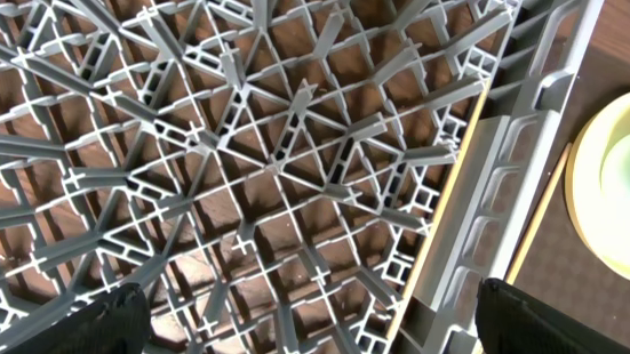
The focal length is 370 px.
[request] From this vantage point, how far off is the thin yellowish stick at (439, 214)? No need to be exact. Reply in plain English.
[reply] Around 32 centimeters.
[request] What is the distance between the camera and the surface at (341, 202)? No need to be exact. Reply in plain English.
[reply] About 32 centimeters from the camera.
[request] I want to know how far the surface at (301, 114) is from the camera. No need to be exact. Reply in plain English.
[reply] The surface at (301, 114) sits about 31 centimeters away.
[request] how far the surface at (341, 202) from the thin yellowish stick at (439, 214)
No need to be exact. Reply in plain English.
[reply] It's about 8 centimeters.
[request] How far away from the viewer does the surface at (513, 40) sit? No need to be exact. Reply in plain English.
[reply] About 34 centimeters.
